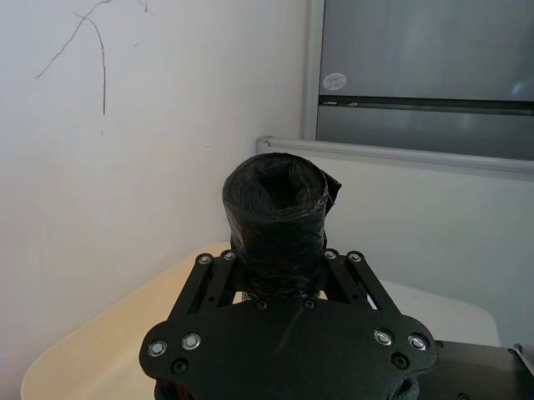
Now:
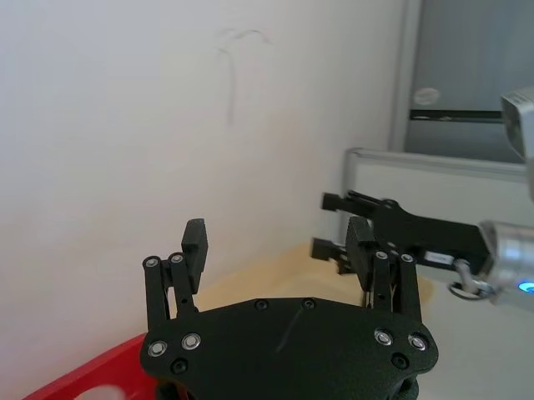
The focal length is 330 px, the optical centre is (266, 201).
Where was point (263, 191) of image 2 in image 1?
[158, 190]
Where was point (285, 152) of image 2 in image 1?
[183, 143]
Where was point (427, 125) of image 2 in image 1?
[336, 111]
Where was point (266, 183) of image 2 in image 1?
[161, 181]
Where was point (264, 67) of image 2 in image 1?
[145, 39]
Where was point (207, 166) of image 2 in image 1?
[75, 165]
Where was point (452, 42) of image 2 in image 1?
[356, 27]
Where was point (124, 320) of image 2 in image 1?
out of view
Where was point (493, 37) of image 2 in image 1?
[392, 25]
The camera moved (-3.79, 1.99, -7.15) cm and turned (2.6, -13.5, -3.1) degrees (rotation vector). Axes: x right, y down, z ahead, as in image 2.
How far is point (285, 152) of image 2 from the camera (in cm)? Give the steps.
In image 1: (183, 143)
Lens distortion: small
Corrected for the turn = (183, 143) rotated by (-2.6, 13.5, 3.1) degrees = (265, 158)
Shift in x = 265 - 285 = -20 px
Pixels from centre = 265 - 266 = -1 px
Depth = (focal length * move right - pixels from centre * move ahead) / shift = (330 * (-3.79) - (-1) * (-7.15)) / (-20) = (-1250.7 - 7.15) / (-20) = -1257.85 / (-20) = 62.9 cm
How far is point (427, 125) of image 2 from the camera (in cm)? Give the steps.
In image 1: (336, 111)
Lens distortion: small
Corrected for the turn = (336, 111) rotated by (-2.6, 13.5, 3.1) degrees = (427, 126)
Shift in y = 126 - 125 = 1 px, too small to triangulate
Depth by eye ~ 102.4 cm
